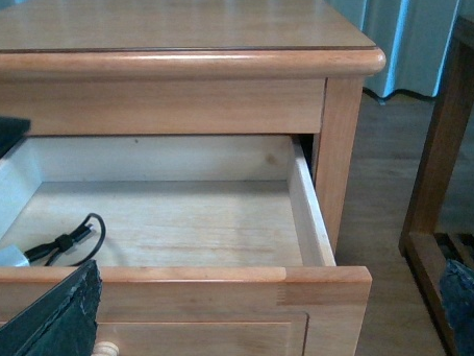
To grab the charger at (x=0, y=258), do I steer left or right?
Going by the photo, left.

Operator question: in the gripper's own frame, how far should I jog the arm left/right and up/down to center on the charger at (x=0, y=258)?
The gripper should go 23.0 centimeters to the left and 19.7 centimeters down.

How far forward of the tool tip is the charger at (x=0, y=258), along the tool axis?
I'd say 22.9 centimeters.

